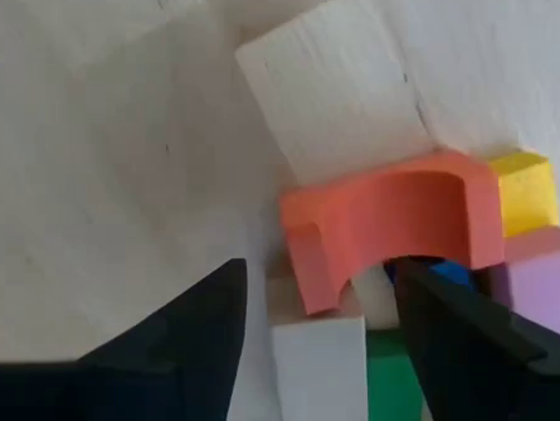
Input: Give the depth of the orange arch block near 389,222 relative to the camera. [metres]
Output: Roughly 0.130 m from the viewpoint.
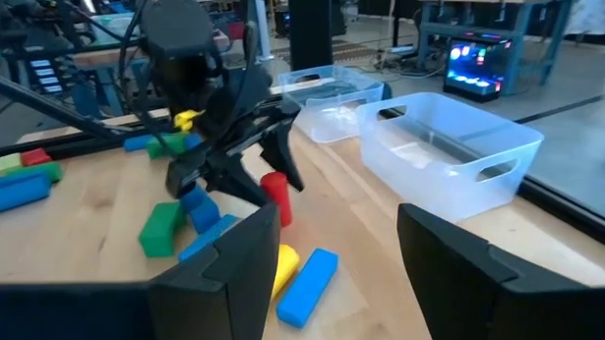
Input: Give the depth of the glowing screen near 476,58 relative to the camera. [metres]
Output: Roughly 3.097 m from the viewpoint.
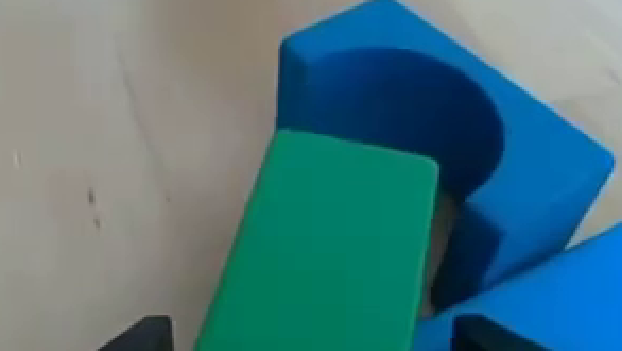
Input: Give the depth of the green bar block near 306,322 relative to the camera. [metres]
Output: Roughly 0.094 m from the viewpoint.
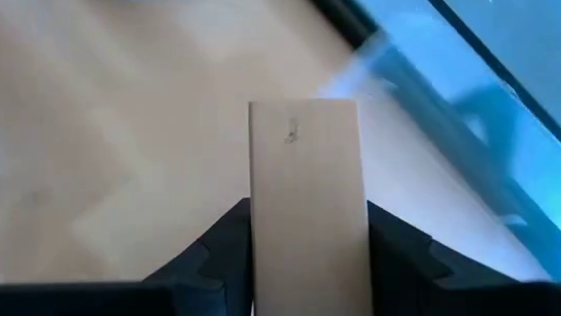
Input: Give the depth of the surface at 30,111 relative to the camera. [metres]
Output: Roughly 0.201 m from the viewpoint.
